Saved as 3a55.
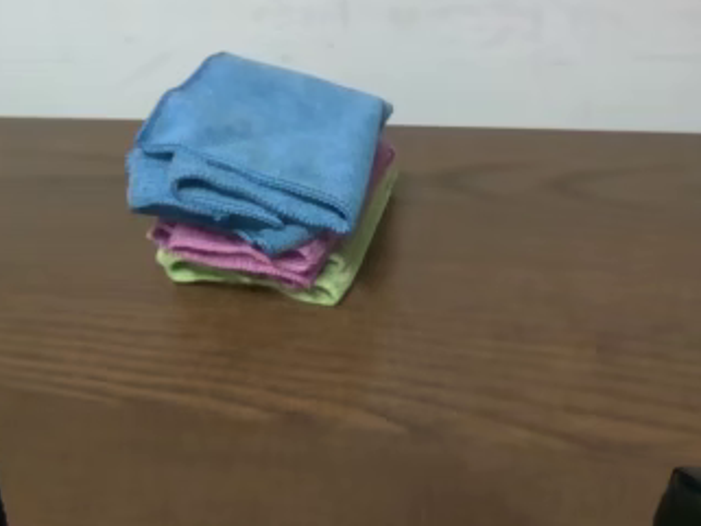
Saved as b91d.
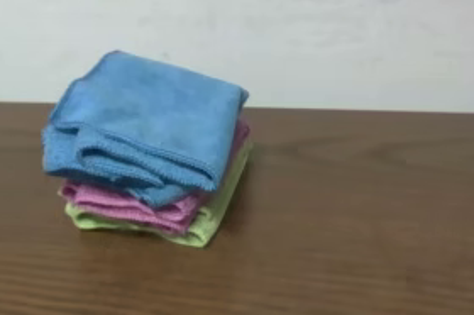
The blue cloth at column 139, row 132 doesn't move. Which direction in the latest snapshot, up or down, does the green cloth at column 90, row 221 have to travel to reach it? Up.
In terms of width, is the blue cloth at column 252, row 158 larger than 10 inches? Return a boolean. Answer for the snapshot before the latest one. False
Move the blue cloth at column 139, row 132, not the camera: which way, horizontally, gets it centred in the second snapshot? Right.
